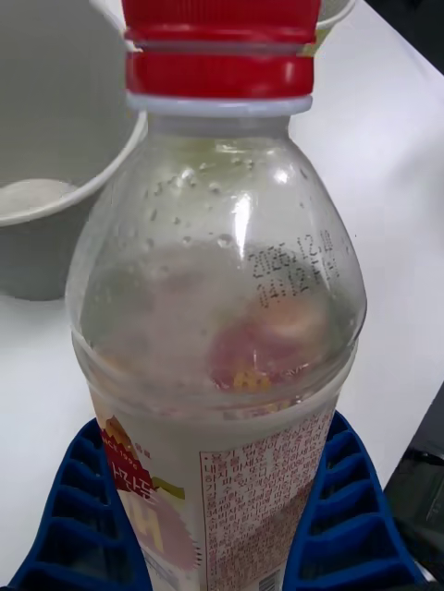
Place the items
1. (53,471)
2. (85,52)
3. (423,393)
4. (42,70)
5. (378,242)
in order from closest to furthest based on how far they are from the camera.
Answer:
(85,52) → (42,70) → (53,471) → (423,393) → (378,242)

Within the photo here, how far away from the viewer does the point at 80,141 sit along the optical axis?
380mm

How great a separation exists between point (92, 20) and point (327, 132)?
1.405 ft

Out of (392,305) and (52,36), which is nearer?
(52,36)

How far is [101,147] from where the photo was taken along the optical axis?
37.3cm

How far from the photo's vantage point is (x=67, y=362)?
0.387 metres

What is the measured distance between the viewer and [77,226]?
0.783 ft

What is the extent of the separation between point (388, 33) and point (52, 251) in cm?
81.1

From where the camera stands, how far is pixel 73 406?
0.377 m

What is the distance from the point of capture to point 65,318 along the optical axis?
39.9 cm

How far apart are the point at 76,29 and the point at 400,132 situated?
1.864 feet

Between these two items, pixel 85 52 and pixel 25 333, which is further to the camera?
pixel 25 333

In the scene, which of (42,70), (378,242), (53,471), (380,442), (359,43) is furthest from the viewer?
(359,43)

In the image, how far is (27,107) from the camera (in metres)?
0.347

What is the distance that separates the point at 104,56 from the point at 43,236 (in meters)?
0.158

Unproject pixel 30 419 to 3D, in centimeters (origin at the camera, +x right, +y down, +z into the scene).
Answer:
(-19.2, 12.3, 36.3)

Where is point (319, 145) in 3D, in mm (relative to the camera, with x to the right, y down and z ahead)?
(158, -243, 578)

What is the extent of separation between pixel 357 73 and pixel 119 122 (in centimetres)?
54.4

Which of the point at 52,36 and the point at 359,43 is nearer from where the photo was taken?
the point at 52,36

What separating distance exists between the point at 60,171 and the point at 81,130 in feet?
0.276

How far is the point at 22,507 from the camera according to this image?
0.341 metres

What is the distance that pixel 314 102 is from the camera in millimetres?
604

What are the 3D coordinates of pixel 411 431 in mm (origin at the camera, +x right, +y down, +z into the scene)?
(249, 176, 471)
